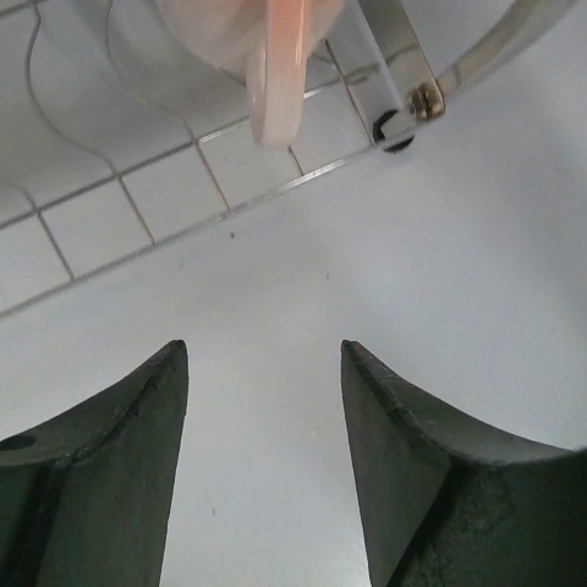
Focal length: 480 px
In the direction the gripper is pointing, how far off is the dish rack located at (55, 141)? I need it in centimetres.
14.3 centimetres
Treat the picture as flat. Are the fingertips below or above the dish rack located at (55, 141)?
Below
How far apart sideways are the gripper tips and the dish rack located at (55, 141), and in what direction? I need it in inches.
Left: 4.4 inches
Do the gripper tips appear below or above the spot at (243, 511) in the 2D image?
Above
